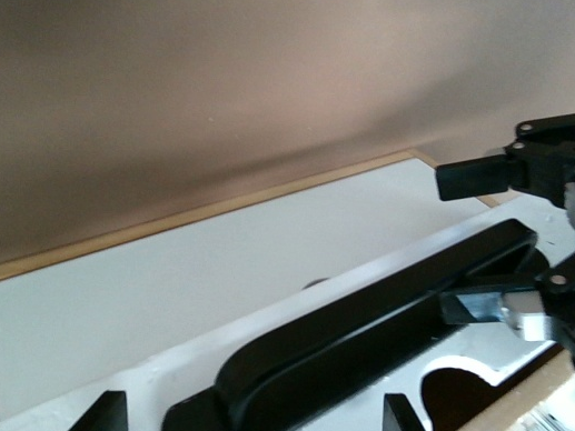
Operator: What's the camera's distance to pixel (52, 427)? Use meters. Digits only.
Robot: 0.158
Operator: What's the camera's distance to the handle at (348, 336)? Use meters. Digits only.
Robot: 0.163
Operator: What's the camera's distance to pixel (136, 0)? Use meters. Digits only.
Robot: 0.204
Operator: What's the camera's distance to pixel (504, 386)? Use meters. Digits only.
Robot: 0.197
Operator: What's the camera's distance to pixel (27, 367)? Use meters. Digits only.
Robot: 0.203
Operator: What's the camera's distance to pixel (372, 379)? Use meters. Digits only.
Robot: 0.171
